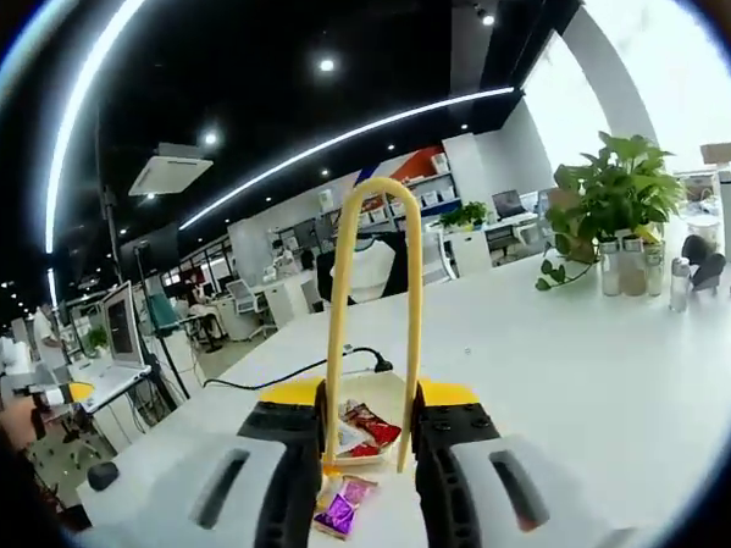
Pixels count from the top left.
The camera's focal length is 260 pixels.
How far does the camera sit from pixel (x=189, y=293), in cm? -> Approx. 406.3 centimetres
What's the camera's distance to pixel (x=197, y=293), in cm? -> Approx. 412.8 centimetres
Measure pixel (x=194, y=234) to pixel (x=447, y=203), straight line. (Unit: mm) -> Approx. 5492 millimetres
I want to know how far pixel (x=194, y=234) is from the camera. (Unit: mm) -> Approx. 4931 millimetres
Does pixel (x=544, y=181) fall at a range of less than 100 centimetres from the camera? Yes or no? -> No
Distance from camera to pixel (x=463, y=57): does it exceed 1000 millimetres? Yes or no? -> Yes
